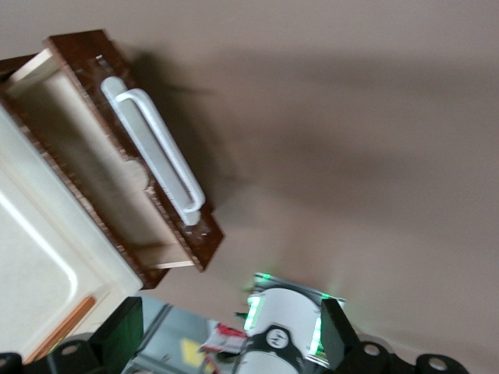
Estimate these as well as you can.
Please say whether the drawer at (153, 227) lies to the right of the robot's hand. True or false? False.
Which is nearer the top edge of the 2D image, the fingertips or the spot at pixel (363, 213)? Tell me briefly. The spot at pixel (363, 213) is nearer the top of the 2D image than the fingertips.
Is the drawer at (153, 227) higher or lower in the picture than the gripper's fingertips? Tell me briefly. The drawer at (153, 227) is higher in the picture.
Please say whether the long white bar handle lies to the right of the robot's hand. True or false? False.
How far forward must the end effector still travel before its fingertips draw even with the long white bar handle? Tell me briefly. The long white bar handle: 0.230 meters.
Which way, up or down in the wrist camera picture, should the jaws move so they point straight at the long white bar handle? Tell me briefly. Up, in the image.
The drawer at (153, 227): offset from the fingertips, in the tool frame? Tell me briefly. It's 0.144 meters left, 0.059 meters down and 0.317 meters forward.
